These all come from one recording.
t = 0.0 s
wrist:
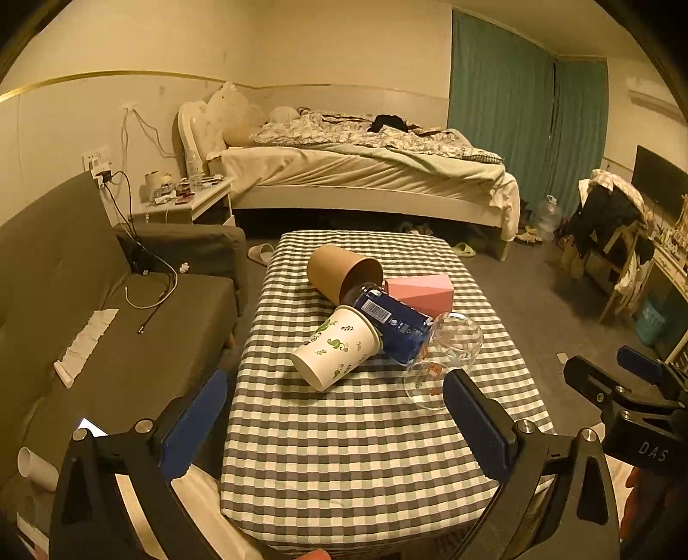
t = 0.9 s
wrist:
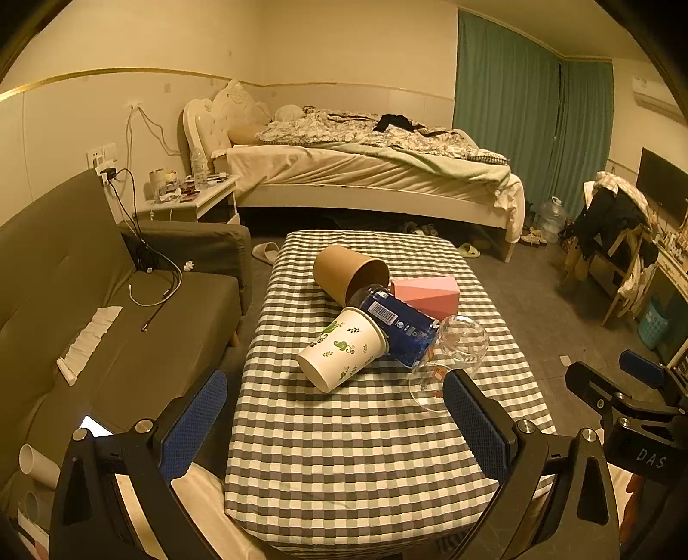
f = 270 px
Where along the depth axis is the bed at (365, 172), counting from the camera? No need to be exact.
It's roughly 1.33m from the lens.
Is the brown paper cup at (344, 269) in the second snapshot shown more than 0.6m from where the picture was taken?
No.
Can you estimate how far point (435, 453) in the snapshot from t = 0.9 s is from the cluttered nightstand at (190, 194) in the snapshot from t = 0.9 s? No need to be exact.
It's about 1.24m.
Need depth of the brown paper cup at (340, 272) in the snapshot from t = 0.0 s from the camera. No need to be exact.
Maybe 0.34m.
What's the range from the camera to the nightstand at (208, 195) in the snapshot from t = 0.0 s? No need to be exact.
Looks like 1.03m.
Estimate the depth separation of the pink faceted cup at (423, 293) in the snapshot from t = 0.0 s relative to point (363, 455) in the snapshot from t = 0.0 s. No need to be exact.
Around 0.13m, I think.
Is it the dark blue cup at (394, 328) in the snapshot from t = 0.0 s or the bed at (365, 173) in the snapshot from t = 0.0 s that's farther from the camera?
The bed is further away.
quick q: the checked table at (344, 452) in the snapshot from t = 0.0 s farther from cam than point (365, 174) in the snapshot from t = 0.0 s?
No.
